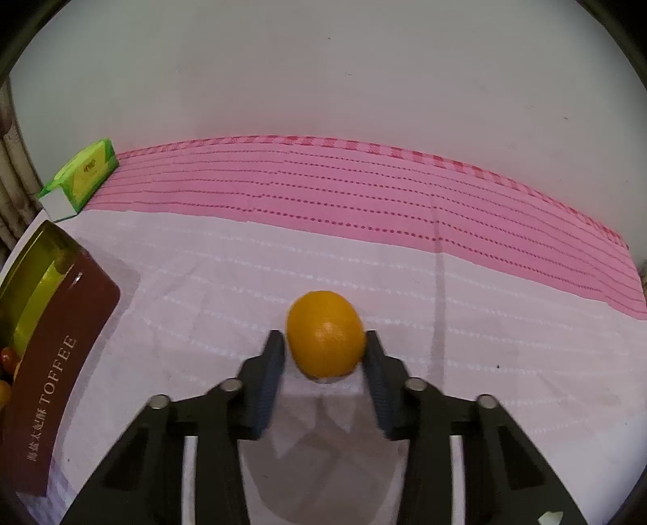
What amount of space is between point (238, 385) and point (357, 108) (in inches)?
10.96

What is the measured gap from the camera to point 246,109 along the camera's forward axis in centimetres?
25.2

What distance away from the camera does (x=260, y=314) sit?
13.7 centimetres

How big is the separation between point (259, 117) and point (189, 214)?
0.16 m

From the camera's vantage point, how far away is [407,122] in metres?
0.23

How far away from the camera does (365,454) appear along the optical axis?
9.2 centimetres

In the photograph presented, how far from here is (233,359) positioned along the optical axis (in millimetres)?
121

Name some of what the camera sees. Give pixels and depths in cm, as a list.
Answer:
- tablecloth (485,323): 13.0 cm
- loose orange fruit (326,339): 10.0 cm

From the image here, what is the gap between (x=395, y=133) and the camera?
0.797 ft

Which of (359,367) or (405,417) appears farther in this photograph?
(359,367)

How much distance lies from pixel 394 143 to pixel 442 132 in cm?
6.0

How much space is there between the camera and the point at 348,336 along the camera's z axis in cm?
10.2

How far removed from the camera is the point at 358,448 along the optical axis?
9.4 cm

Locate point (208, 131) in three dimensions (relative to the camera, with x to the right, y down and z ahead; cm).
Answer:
(-16.0, -20.1, 28.2)

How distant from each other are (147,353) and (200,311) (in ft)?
0.15

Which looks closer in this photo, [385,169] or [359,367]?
[359,367]

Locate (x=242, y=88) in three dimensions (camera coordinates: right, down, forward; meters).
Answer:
(-0.097, -0.226, 0.228)

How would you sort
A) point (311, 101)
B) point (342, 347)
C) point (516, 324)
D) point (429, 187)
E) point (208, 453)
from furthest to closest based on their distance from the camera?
point (311, 101)
point (429, 187)
point (516, 324)
point (342, 347)
point (208, 453)
